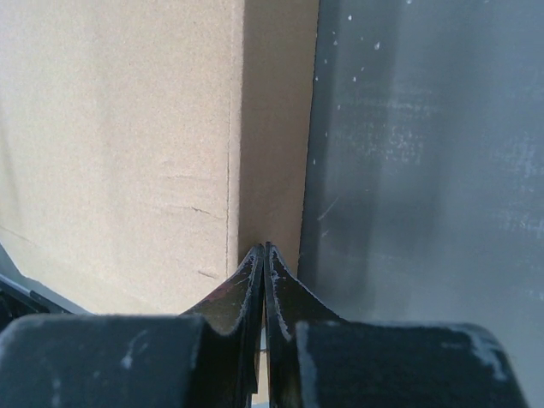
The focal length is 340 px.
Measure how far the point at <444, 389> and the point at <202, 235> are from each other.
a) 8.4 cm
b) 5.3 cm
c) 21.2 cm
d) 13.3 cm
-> d)
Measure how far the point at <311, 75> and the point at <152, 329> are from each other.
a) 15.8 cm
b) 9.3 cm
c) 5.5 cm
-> a)
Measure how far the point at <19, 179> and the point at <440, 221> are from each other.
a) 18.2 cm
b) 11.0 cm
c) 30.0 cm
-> c)
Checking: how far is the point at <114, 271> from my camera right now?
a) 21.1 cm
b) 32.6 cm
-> a)
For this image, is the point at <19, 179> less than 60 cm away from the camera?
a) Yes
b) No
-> a)
